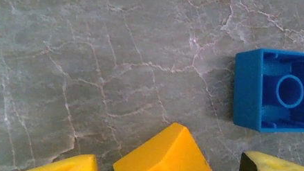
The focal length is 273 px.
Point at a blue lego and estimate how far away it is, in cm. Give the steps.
Position in the image: (281, 91)
Edges: (279, 50), (279, 131)
Size in pixels = 131 - 50 = 81 px
Physical size ≈ 3.1 cm
Depth = focal length × physical size / size in pixels = 273 × 3.1 / 81 = 10.4 cm
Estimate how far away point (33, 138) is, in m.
0.102
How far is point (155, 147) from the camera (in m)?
0.100
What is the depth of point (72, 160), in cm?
8.5
